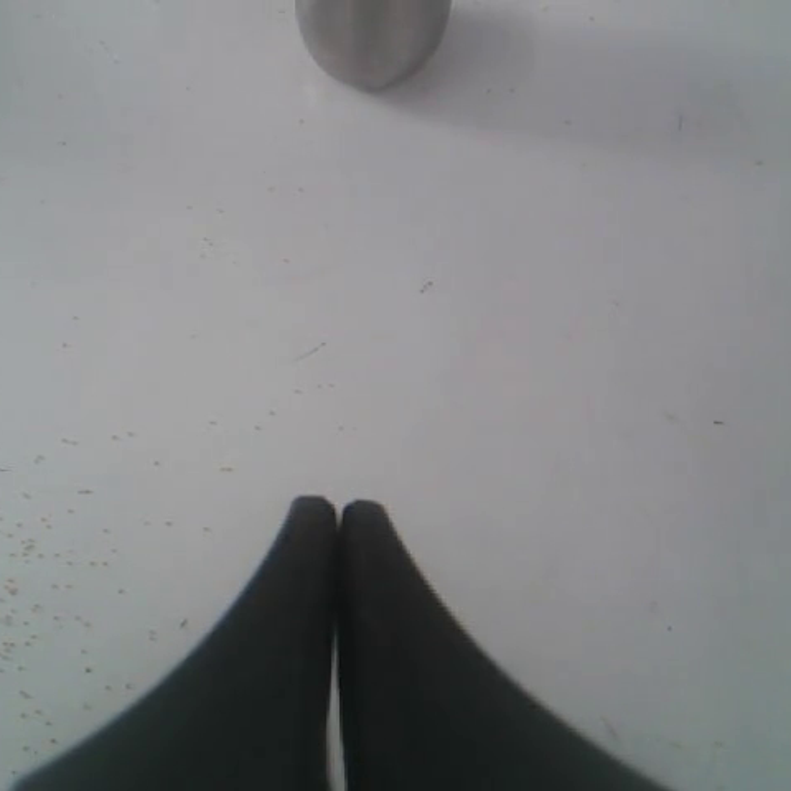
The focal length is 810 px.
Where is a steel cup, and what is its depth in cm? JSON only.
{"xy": [371, 37], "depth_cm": 37.5}
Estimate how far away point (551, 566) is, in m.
0.337
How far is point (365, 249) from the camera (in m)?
0.386
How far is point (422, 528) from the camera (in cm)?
34.2
